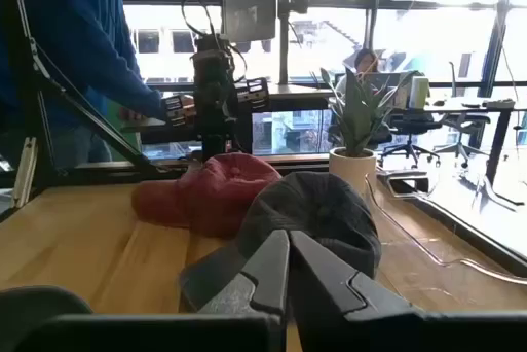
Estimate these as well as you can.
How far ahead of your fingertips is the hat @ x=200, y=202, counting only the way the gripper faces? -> 368 mm in the pointing direction.
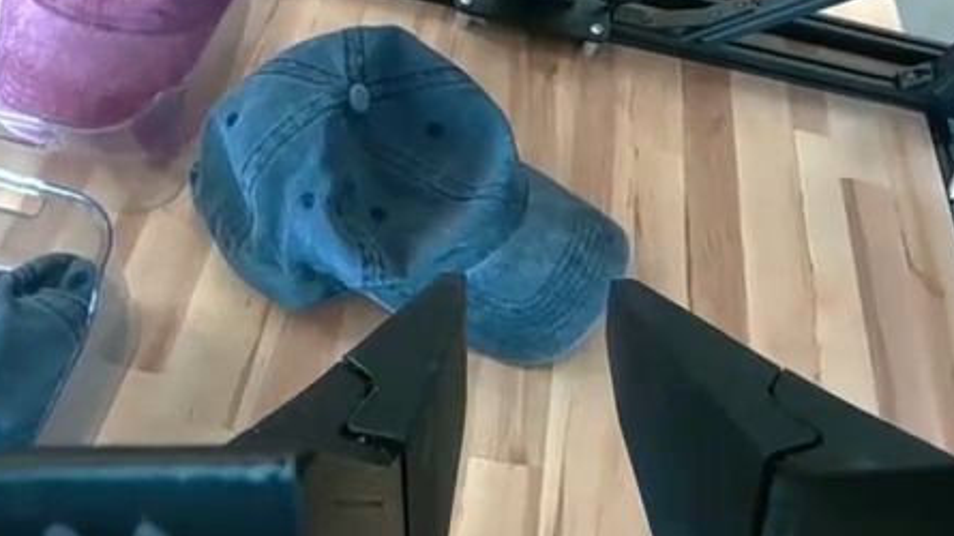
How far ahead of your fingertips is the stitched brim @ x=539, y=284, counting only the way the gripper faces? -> 279 mm in the pointing direction.
